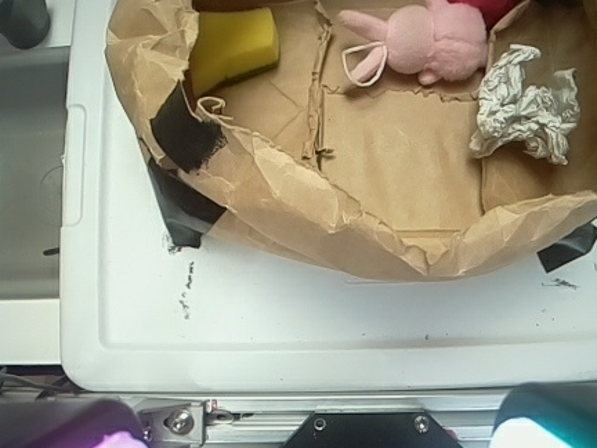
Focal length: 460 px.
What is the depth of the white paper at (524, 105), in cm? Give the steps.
Physical size: about 5.7 cm
Endpoints: (477, 97), (579, 115)
Apparent size = sqrt((579 - 477)^2 + (115 - 97)^2) = 104 px
Depth = focal length * physical size / apparent size = 460 * 5.7 / 104 = 25.2 cm
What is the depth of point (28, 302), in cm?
31.1
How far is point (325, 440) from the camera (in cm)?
26.5
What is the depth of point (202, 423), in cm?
27.6
